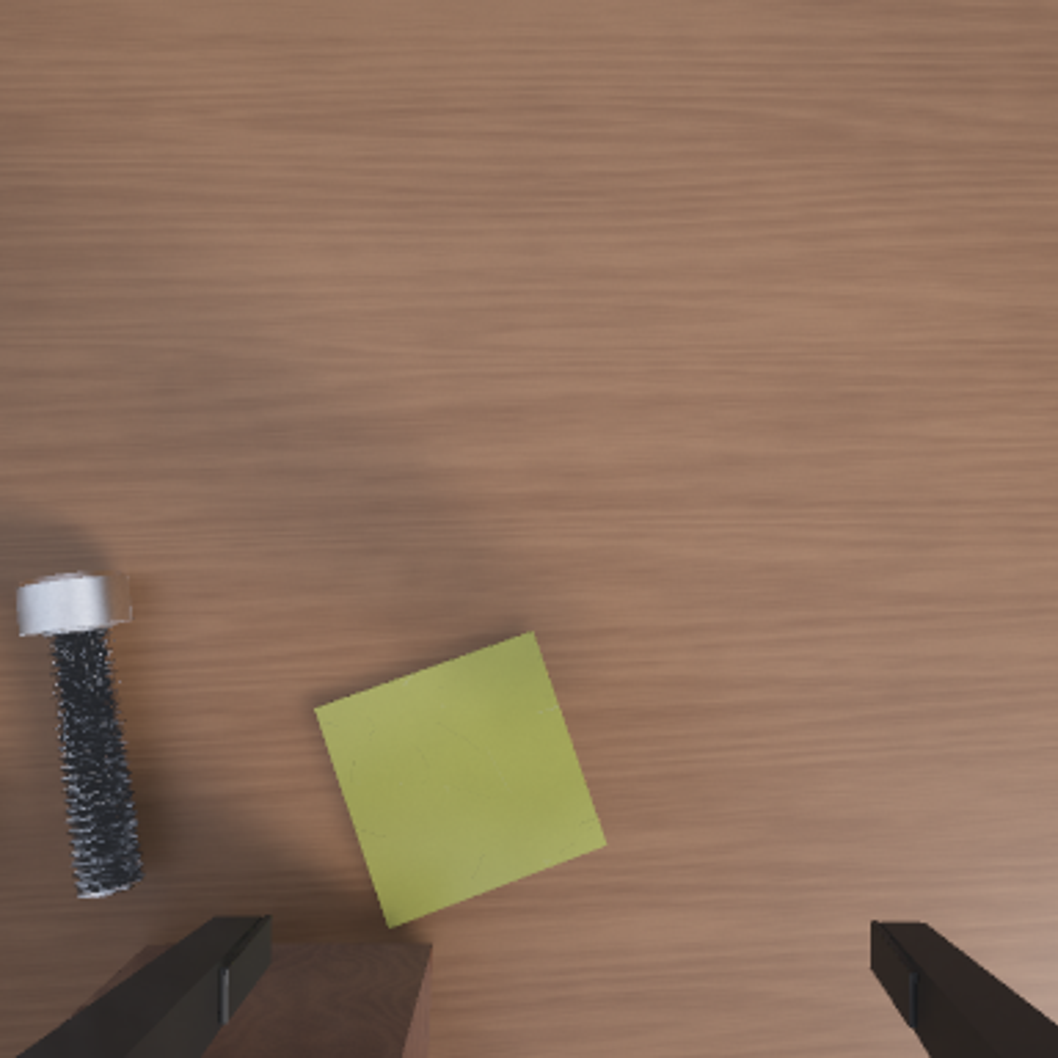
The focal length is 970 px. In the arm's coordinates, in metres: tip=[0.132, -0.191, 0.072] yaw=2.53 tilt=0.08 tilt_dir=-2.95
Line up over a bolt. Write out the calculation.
Bolt: at (89, 723)
Spot straight below the gripper: (563, 855)
Offset right in the image ~ -0.088 m
Offset up in the image ~ 0.026 m
Image right, in the arm's axes = (cos(yaw), sin(yaw)) = (cos(2.53), sin(2.53)) = (-0.819, 0.574)
Image up, in the arm's axes = (-sin(yaw), cos(yaw)) = (-0.574, -0.819)
Move = offset right * image right + offset up * image up = -0.088 * (-0.819, 0.574) + 0.026 * (-0.574, -0.819) = (0.057, -0.072) m
Target = tip + move = (0.132, -0.191) + (0.057, -0.072) = (0.189, -0.263) m
Length of the move = sqrt(0.057**2 + (-0.072)**2) = 0.092 m
Lined up already (within 0.02 m)? 0.092 >= 0.02, so no
